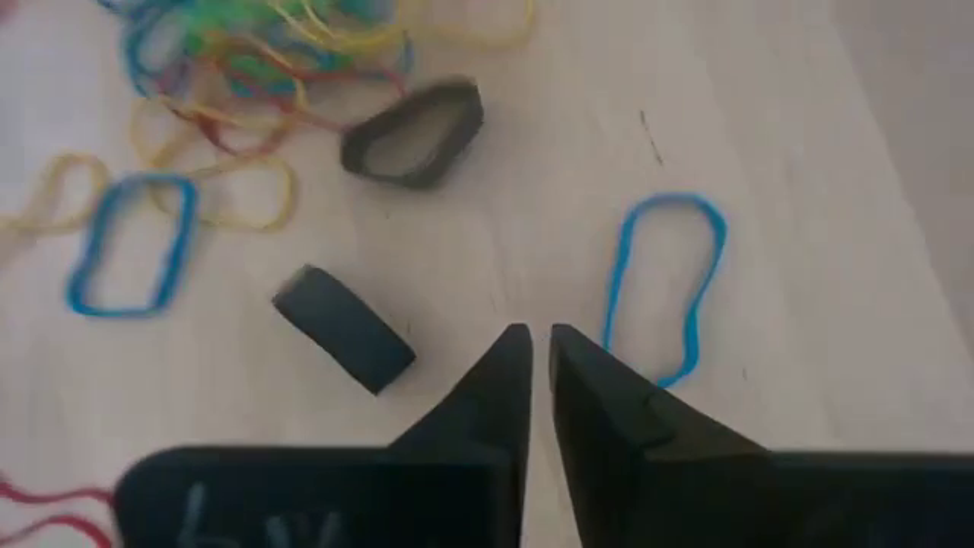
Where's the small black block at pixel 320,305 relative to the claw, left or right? To grasp the small black block at pixel 320,305, the jaws have to slide left.
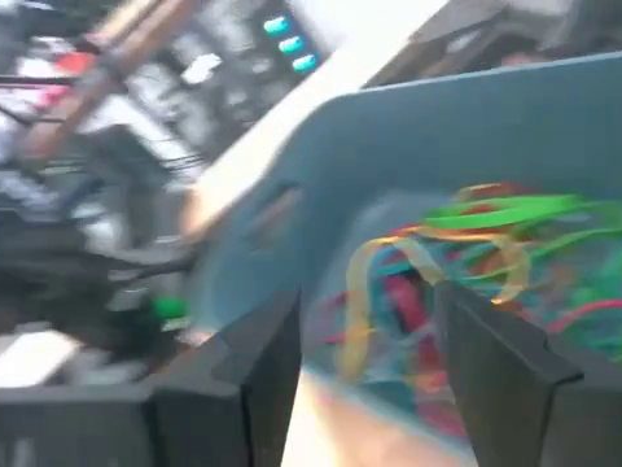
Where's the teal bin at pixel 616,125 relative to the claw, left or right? To grasp the teal bin at pixel 616,125, the jaws have to slide right.
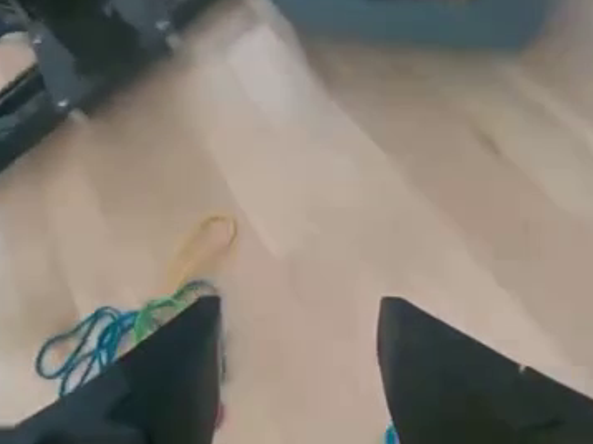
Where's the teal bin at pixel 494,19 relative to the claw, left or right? To grasp the teal bin at pixel 494,19, the jaws have to slide right.
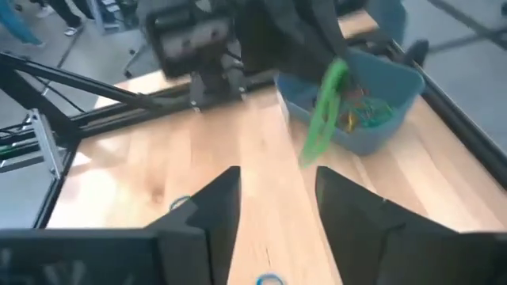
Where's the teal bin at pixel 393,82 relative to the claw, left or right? To grasp the teal bin at pixel 393,82, the jaws have to slide right.
